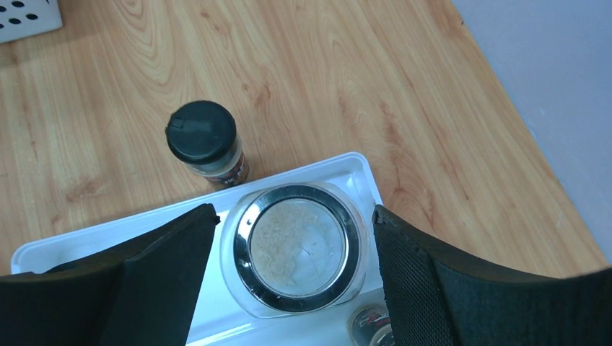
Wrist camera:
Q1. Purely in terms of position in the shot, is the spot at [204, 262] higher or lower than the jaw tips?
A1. Lower.

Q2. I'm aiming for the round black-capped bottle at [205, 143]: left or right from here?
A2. Left.

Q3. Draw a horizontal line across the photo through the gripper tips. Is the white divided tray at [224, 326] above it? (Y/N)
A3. N.

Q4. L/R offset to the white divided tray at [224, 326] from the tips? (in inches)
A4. Left: 2.3 inches.

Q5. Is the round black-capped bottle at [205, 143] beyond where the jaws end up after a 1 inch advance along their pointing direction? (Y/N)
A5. Y.

